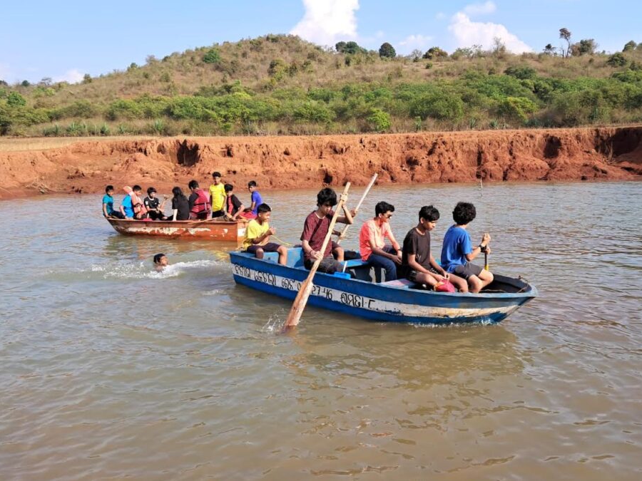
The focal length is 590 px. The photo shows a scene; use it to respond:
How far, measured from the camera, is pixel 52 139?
1221 inches

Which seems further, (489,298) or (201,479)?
(489,298)

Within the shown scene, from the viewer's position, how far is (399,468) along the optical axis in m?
4.55

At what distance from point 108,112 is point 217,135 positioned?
870 centimetres

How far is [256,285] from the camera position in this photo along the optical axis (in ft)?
31.5

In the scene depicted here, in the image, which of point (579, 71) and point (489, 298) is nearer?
point (489, 298)

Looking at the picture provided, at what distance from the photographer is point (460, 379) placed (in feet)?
20.0

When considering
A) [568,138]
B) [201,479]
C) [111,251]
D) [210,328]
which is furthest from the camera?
[568,138]

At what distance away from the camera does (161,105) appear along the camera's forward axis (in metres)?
36.6

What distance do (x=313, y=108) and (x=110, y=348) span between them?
27994 millimetres

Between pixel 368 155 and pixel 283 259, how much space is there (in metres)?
19.9

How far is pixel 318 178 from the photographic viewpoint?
27.2 m

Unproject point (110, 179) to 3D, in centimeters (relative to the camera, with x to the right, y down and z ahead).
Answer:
(-929, -270, 2608)

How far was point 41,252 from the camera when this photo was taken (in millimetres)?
12941

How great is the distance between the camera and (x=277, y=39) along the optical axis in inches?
2602

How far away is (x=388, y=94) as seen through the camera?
124 ft

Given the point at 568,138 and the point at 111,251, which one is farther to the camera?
the point at 568,138

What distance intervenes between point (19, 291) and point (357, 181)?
18.3 meters

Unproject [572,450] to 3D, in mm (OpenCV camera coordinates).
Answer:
(1996, 1665, 4738)

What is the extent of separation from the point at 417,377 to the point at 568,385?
1.46m

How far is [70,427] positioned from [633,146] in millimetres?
28579

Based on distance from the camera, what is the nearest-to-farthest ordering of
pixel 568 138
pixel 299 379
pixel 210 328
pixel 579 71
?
pixel 299 379
pixel 210 328
pixel 568 138
pixel 579 71

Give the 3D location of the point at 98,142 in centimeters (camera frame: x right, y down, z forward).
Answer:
(-1088, -480, 2890)
